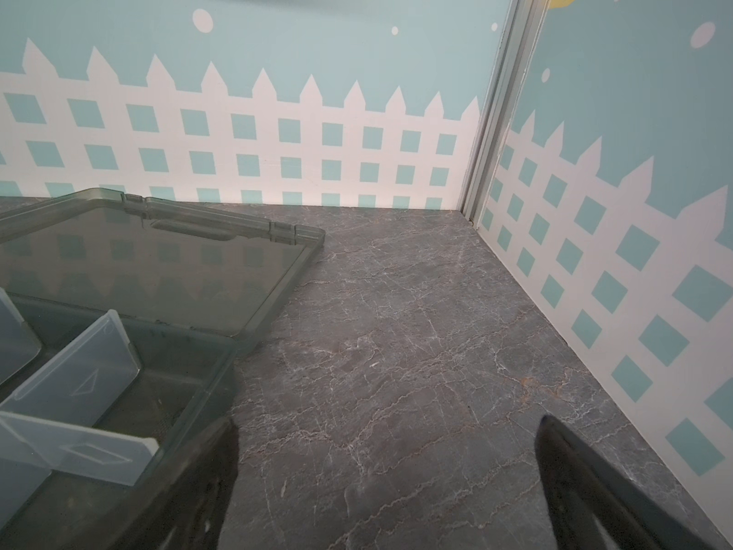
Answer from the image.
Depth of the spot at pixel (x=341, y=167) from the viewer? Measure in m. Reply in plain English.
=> The camera is 0.481m from the spot at pixel (x=341, y=167).
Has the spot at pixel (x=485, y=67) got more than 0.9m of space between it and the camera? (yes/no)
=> no
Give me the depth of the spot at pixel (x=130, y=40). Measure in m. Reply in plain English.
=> 0.366m, roughly.
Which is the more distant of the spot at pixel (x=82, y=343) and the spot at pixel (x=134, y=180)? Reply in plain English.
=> the spot at pixel (x=134, y=180)
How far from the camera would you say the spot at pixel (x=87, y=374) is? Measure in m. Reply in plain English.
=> Somewhere near 0.189m.
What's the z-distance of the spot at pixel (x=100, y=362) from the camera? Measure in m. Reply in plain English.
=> Close to 0.195m.
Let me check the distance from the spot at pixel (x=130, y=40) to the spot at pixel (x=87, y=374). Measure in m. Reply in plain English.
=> I get 0.372m.
